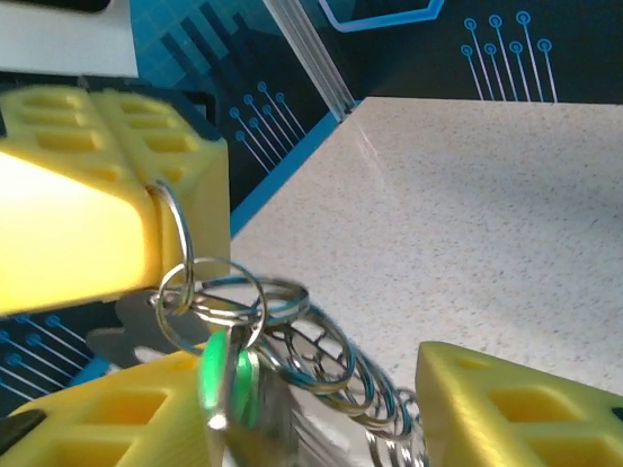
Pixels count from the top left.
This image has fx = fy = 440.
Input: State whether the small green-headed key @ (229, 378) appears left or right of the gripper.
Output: left
